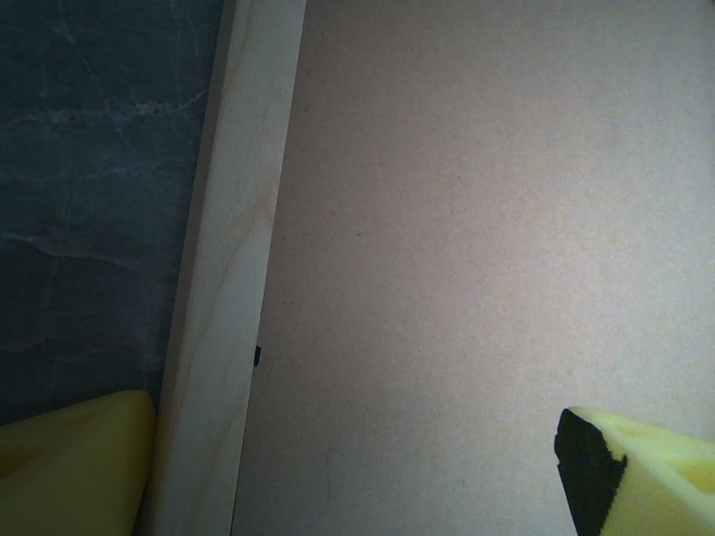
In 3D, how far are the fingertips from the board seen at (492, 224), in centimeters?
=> 8.5cm
